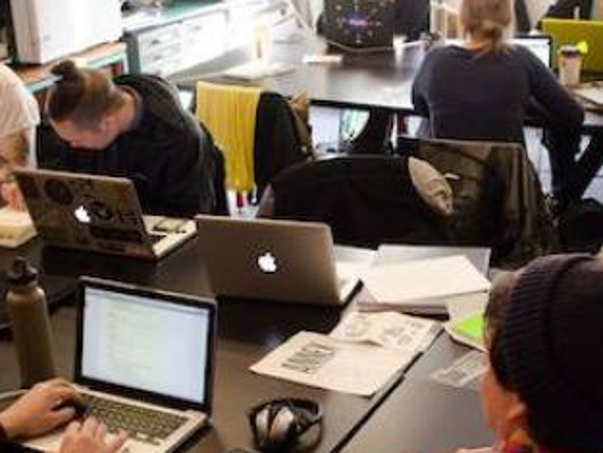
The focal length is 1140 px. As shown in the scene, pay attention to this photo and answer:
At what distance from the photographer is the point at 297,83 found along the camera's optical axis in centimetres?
472

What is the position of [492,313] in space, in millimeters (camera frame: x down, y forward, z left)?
(97, 1257, -213)

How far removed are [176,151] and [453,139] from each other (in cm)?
110

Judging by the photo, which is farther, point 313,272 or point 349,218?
point 349,218

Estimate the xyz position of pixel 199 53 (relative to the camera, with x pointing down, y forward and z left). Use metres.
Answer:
(-0.94, 6.31, 0.55)

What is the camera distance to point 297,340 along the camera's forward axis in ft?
7.92

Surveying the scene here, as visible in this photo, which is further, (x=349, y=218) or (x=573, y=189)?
(x=573, y=189)

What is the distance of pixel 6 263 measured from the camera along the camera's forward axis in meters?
2.94

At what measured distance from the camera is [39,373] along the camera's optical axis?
2.25 meters

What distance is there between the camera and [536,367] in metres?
1.09

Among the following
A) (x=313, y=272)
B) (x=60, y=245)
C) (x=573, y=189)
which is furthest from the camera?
(x=573, y=189)

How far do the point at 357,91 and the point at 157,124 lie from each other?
147cm

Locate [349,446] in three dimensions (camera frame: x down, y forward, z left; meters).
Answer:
(0.39, 2.02, -0.09)

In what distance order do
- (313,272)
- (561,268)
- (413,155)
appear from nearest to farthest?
(561,268)
(313,272)
(413,155)

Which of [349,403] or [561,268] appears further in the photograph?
[349,403]

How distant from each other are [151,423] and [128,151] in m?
1.33

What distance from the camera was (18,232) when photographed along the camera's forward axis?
3046mm

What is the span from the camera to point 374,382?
2218 millimetres

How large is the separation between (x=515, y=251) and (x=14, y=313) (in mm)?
1749

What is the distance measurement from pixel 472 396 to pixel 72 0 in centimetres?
362

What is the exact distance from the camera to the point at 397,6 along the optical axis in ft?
18.2

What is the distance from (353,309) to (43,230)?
92 cm

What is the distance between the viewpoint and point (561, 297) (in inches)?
42.8
